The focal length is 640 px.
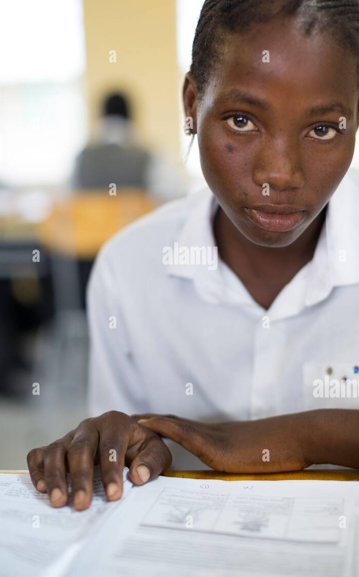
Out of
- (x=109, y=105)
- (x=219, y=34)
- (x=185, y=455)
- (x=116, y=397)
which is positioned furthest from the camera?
(x=109, y=105)

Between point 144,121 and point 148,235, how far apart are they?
424cm

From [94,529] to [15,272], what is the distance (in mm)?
2224

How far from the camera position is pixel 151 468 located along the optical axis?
68 centimetres

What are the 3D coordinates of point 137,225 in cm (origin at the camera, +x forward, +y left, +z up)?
(112, 7, 11)

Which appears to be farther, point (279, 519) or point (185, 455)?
point (185, 455)

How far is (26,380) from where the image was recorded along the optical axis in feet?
8.80

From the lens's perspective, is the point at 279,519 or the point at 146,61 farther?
the point at 146,61

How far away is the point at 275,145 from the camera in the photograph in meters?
0.69

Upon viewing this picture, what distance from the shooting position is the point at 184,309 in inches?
40.5

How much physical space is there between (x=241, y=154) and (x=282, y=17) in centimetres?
15

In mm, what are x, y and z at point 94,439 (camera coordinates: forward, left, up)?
(685, 90, -159)

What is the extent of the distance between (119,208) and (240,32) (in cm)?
183

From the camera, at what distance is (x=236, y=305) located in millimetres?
984

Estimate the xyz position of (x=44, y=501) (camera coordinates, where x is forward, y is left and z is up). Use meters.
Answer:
(0.64, 0.13, -0.21)

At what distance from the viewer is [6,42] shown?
501cm

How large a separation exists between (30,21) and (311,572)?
16.9 feet

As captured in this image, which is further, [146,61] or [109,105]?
[146,61]

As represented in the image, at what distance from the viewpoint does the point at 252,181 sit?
74 centimetres

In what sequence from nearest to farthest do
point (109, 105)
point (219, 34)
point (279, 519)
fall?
point (279, 519) → point (219, 34) → point (109, 105)

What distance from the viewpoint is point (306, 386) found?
0.96 metres

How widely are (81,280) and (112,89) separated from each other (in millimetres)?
2841

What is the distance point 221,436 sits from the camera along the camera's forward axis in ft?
2.44
